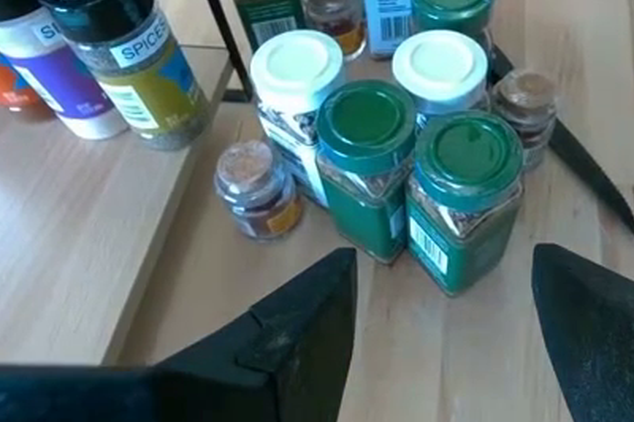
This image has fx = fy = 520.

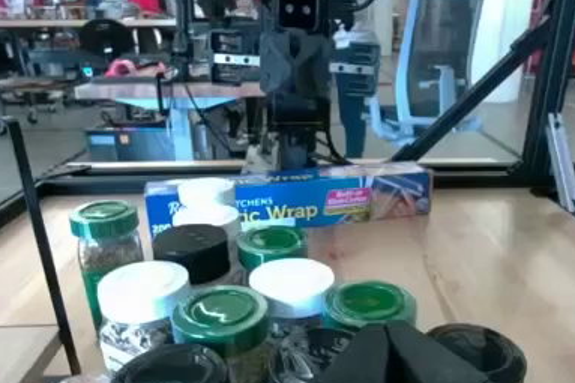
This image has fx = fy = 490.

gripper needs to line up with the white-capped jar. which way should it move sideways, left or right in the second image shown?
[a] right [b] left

b

